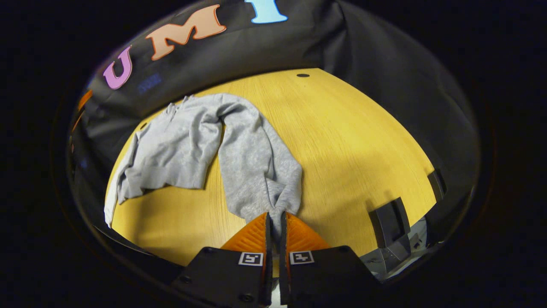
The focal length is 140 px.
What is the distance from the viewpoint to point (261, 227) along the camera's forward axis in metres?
0.106

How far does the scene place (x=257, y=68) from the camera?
0.537m

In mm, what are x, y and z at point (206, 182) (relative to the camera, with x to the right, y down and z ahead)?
(-113, 47, 206)

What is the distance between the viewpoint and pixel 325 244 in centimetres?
7.6

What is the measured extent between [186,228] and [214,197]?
0.081 metres

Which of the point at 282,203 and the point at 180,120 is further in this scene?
the point at 180,120

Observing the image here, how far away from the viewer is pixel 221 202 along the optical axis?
182mm

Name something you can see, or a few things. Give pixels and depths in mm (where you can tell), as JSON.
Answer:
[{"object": "grey zip-neck sweatshirt", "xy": [183, 145], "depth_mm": 250}, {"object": "yellow wooden table", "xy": [354, 141], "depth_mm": 226}, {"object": "black cloth wall", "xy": [384, 86]}]

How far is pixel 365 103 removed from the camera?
1.016 ft

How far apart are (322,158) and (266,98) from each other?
0.921ft

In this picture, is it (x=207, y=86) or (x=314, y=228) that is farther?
(x=207, y=86)

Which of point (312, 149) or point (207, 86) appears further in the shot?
point (207, 86)

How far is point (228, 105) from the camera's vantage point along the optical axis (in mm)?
281

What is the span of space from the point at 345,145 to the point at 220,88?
0.596m

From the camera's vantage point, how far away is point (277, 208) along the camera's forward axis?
143 mm

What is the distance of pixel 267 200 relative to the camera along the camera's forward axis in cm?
15.3

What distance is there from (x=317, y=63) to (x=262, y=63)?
298mm

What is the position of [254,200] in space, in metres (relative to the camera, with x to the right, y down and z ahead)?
(-0.025, 0.061, 0.162)
